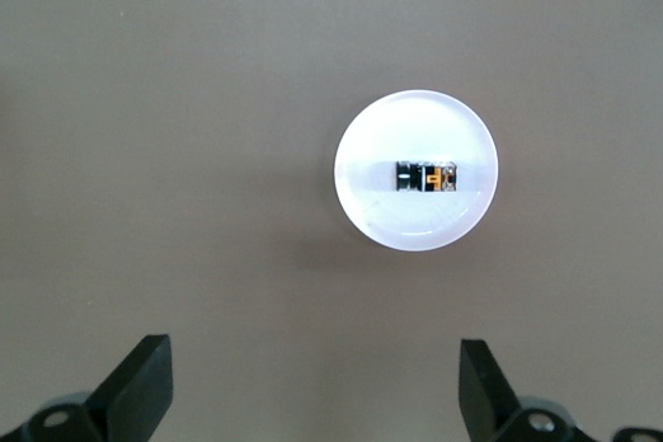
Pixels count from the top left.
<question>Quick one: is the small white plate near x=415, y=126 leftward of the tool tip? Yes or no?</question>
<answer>no</answer>
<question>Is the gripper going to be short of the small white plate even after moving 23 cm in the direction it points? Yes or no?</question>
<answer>yes</answer>
